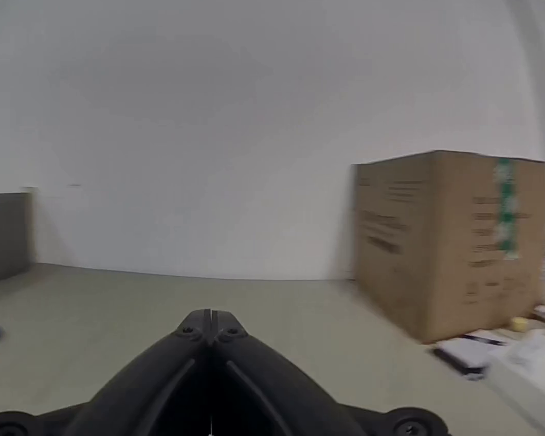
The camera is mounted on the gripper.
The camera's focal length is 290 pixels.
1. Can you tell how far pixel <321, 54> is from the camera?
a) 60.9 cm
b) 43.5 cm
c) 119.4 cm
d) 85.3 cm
c) 119.4 cm
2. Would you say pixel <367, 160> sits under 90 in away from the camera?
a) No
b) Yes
b) Yes
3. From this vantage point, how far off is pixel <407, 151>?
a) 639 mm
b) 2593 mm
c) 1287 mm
c) 1287 mm
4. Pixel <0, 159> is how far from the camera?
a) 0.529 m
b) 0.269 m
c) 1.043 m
c) 1.043 m
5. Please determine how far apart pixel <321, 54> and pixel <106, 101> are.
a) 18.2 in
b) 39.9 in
b) 39.9 in
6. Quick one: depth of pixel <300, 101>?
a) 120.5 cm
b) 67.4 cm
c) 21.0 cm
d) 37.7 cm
a) 120.5 cm
